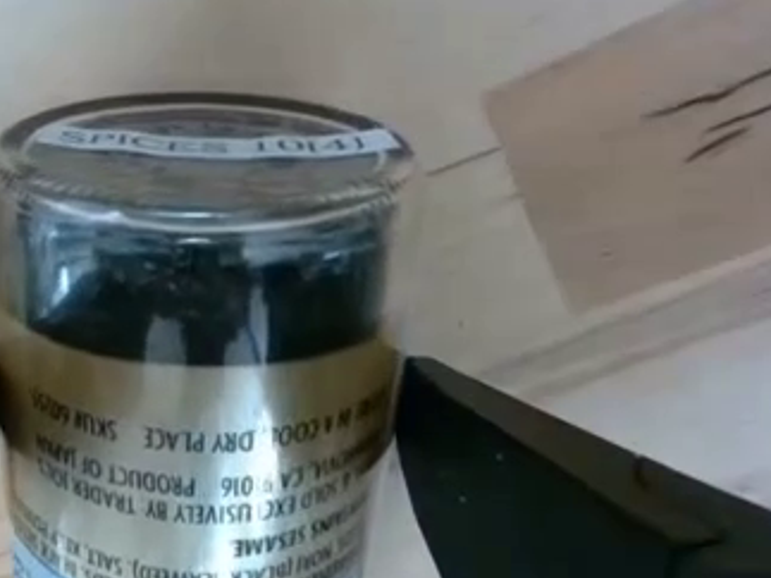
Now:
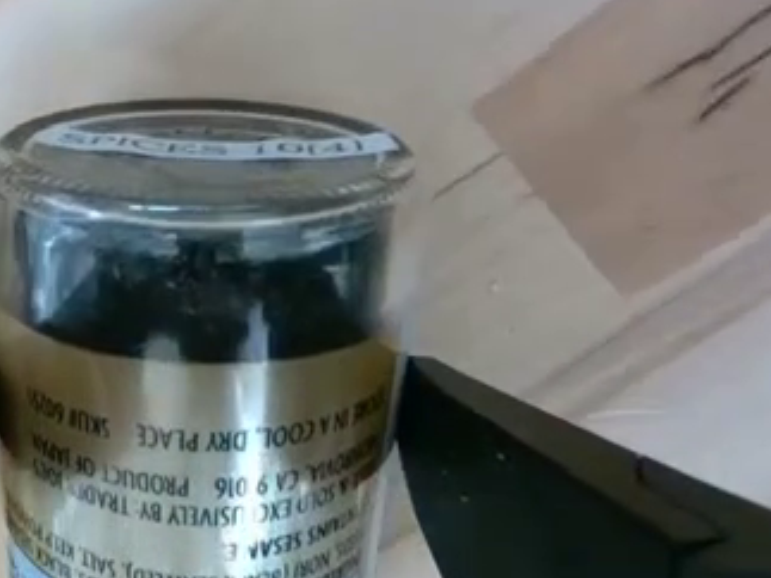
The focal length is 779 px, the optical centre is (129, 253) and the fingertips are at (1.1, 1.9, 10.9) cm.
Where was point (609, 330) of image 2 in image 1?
[553, 340]
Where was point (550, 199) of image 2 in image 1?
[529, 203]
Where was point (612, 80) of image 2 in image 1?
[620, 102]
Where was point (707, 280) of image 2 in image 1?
[652, 311]
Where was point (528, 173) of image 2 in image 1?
[518, 174]
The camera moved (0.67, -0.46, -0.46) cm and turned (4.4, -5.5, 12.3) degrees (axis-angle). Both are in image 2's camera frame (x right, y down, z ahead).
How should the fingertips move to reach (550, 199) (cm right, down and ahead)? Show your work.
Match in image 1: (529, 203)
Lens distortion: small
With the camera's turn undone = (529, 203) rotated by (-4.4, 5.5, -12.3) degrees = (610, 165)
Parallax in x = 610 - 550 = 60 px
Pixels from centre = 610 - 129 = 481 px
Depth = (focal length * move right - pixels from centre * move ahead) / parallax = (779 * 0.67 - 481 * (-0.46)) / 60 = (521.93 - (-221.26)) / 60 = 743.19 / 60 = 12.4 cm
Right of the camera = (x - centre x) * depth / focal length = (550 - 129) * 12.4 / 779 = 6.7 cm
Down from the camera = (y - centre y) * depth / focal length = (199 - 253) * 12.4 / 779 = -0.9 cm
From the fingertips = (right, down, depth) - fingertips = (6.7, -0.9, 12.4) - (1.1, 1.9, 10.9) = (5.6, -2.8, 1.5) cm
Between the fingers? no
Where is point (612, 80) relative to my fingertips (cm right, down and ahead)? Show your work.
Match in image 1: (620, 102)
Lens distortion: small
With the camera's turn undone = (620, 102) rotated by (-4.4, 5.5, -12.3) degrees = (680, 41)
Parallax in x = 680 - 612 = 68 px
Pixels from centre = 680 - 129 = 551 px
Depth = (focal length * move right - pixels from centre * move ahead) / parallax = (779 * 0.67 - 551 * (-0.46)) / 68 = (521.93 - (-253.46)) / 68 = 775.39 / 68 = 11.4 cm
Right of the camera = (x - centre x) * depth / focal length = (612 - 129) * 11.4 / 779 = 7.1 cm
Down from the camera = (y - centre y) * depth / focal length = (80 - 253) * 11.4 / 779 = -2.5 cm
From the fingertips = (right, down, depth) - fingertips = (7.1, -2.5, 11.4) - (1.1, 1.9, 10.9) = (6.0, -4.4, 0.5) cm
Between the fingers? no
